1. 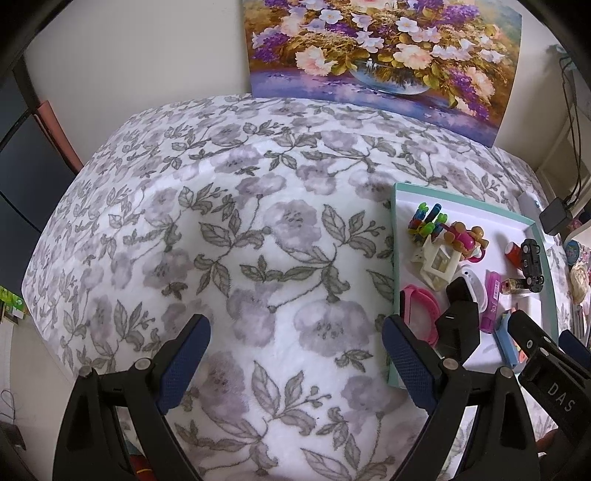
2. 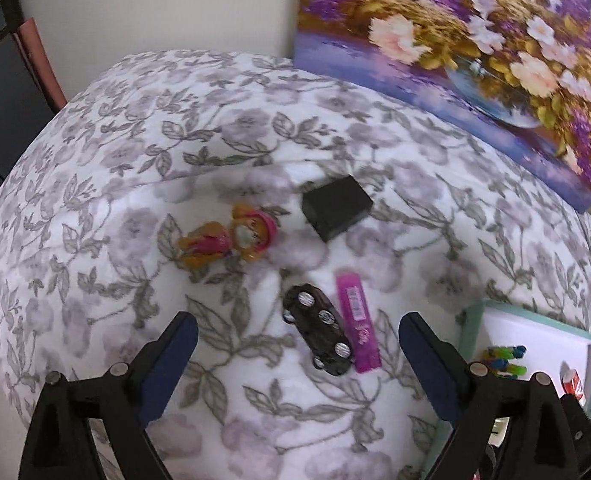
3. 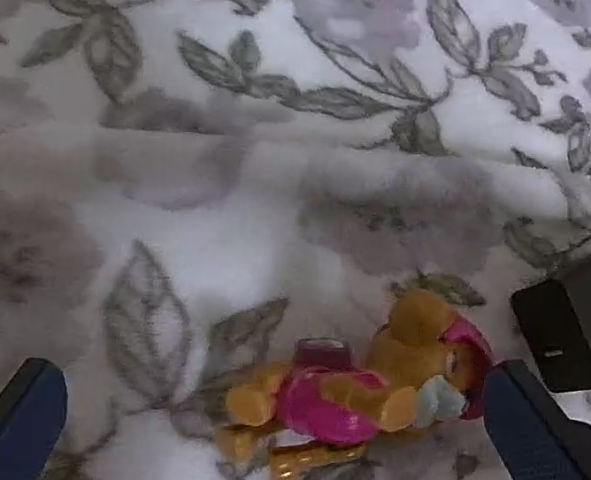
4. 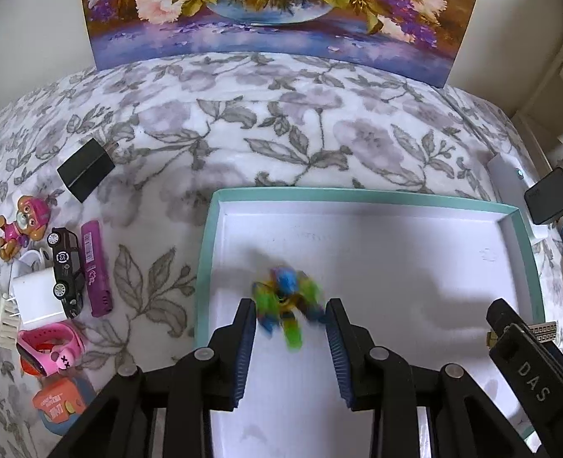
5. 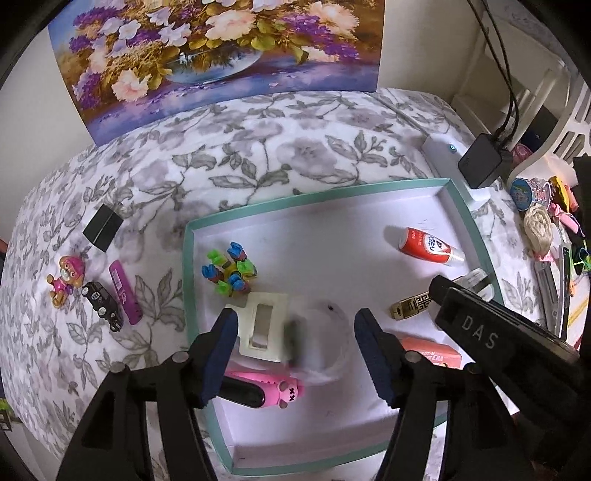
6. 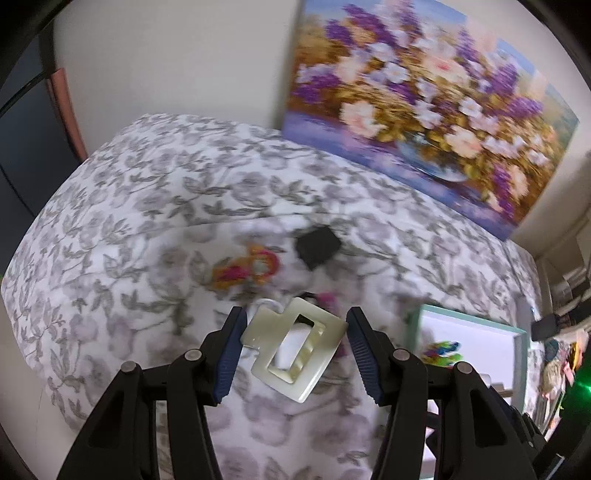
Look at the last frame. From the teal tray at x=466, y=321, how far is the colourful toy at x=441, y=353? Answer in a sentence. They're about 9.2 cm apart.
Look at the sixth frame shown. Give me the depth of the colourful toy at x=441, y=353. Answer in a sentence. It's roughly 20.6 cm from the lens.
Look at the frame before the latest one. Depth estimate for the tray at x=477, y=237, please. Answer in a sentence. Its depth is about 18.7 cm.
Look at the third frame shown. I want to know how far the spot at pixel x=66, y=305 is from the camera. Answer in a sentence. It's 15.6 cm away.
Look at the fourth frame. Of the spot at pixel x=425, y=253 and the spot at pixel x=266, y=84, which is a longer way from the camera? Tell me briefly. Looks like the spot at pixel x=266, y=84.
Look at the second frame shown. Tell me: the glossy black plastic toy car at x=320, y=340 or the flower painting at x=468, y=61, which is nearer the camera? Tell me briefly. the glossy black plastic toy car
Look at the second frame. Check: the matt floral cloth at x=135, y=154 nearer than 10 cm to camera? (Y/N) N
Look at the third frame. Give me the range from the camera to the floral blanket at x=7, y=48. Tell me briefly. 17.8 cm.
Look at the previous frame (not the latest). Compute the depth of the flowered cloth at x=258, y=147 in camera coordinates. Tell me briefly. Looks like 26.2 cm.
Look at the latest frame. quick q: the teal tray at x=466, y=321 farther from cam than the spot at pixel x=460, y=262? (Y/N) N
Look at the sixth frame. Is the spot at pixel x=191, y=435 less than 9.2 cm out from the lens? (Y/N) Y
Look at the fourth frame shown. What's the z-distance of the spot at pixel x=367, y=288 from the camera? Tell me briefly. Roughly 16.9 cm from the viewpoint.
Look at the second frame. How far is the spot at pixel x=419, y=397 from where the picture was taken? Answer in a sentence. It's 17.1 cm away.
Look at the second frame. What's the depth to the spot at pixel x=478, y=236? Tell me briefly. Roughly 23.4 cm.
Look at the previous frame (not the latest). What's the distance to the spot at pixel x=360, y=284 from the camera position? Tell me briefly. 19.6 cm, roughly.
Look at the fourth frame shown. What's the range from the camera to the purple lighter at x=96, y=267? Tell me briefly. Somewhere near 15.8 cm.
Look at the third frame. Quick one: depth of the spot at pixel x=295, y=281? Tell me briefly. About 17.6 cm.
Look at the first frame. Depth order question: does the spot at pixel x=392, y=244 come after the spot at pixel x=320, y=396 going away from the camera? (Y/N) Y
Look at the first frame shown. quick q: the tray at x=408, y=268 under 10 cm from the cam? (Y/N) N
